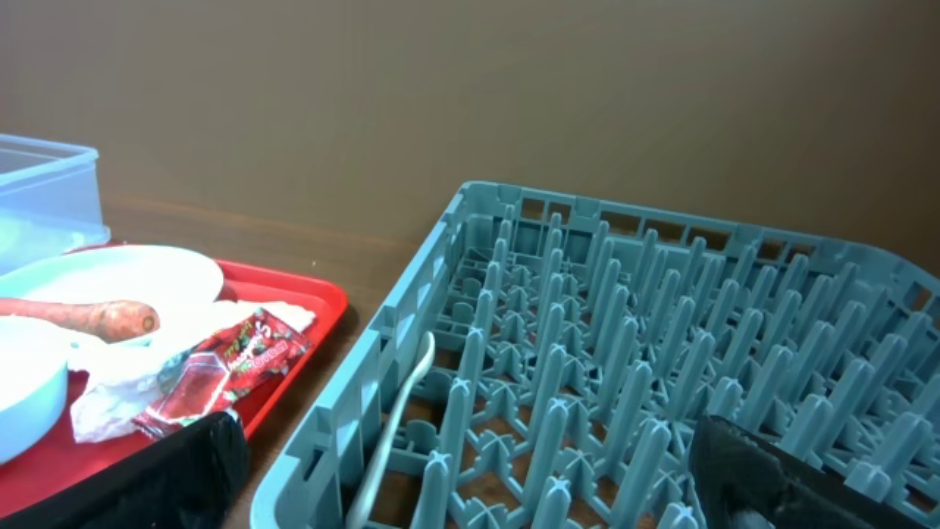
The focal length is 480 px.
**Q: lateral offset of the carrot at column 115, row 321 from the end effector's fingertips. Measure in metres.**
0.267 m left

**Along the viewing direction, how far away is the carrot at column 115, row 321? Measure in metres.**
0.358 m

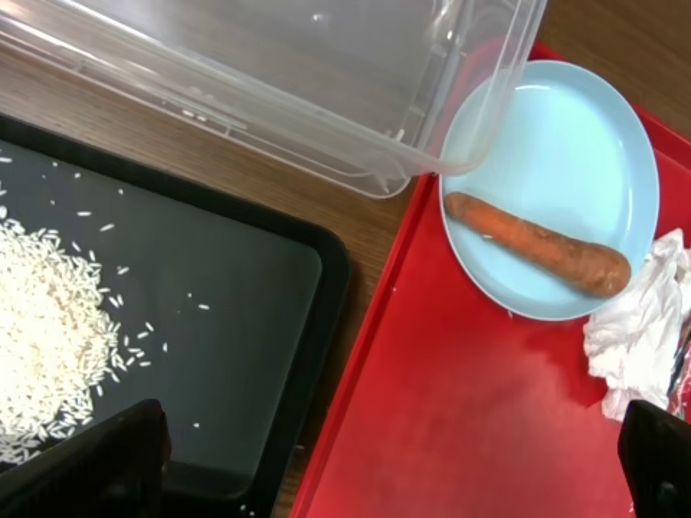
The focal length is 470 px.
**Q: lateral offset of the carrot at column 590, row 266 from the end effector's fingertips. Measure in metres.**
0.133 m right

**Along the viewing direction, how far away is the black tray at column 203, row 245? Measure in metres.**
0.279 m

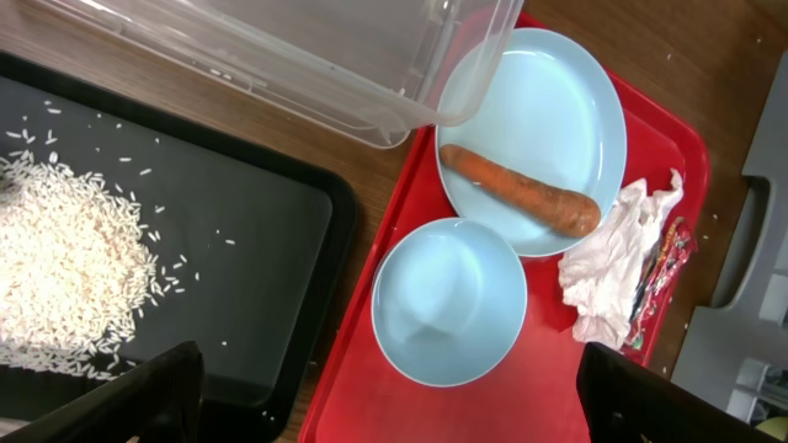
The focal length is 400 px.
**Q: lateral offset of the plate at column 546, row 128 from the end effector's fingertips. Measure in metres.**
0.131 m right

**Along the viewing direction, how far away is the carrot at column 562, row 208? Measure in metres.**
0.316 m

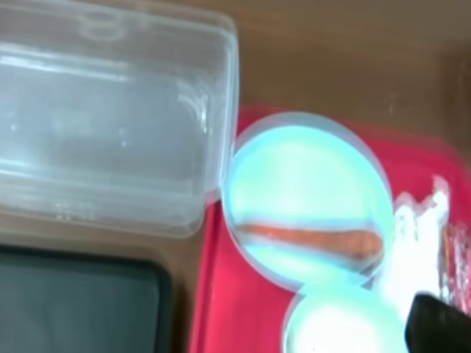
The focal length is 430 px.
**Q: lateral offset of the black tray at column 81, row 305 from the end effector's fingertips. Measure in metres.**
0.111 m left

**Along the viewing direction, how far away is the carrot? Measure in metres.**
0.409 m

